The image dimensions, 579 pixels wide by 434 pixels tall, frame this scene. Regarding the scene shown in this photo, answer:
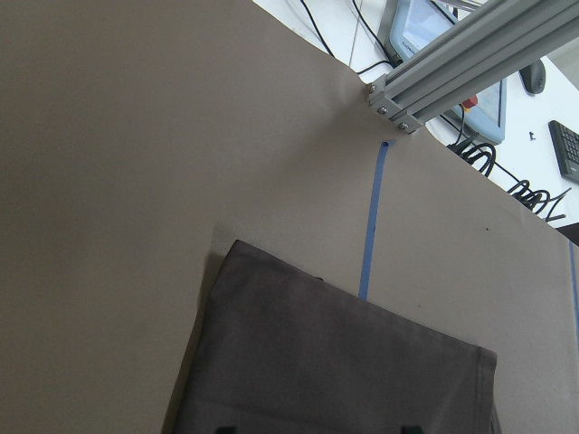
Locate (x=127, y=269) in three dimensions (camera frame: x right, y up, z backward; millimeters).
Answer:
(-104, -32, -268)

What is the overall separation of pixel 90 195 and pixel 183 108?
102 mm

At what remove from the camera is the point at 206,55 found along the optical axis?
353mm

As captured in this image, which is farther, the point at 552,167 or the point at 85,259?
the point at 552,167

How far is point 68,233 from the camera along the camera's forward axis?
25.5 cm

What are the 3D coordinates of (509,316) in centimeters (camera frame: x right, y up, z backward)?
(26.2, -11.6, -50.2)

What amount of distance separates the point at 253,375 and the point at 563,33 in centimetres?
36.0

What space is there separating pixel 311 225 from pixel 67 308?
19.7cm

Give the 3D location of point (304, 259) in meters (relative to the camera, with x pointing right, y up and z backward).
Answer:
(0.012, -0.034, -0.350)

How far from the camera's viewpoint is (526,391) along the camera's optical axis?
47.8 cm

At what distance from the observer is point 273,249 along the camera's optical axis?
336mm

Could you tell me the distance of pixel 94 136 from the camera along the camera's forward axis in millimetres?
281

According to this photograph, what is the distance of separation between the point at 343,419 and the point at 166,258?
0.609 feet

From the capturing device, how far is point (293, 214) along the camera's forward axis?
0.357m

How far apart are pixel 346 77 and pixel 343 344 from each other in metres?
0.273

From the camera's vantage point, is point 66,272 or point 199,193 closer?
point 66,272

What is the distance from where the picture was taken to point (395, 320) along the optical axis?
39.0 cm

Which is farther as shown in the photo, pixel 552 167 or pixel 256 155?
pixel 552 167

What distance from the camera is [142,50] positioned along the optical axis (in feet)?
1.048

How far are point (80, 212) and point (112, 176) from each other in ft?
0.107

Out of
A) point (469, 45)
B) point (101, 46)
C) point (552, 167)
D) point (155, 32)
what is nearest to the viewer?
point (101, 46)

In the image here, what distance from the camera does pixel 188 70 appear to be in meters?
0.338

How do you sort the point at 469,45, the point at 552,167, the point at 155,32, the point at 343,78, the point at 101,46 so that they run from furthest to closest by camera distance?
the point at 552,167, the point at 343,78, the point at 469,45, the point at 155,32, the point at 101,46
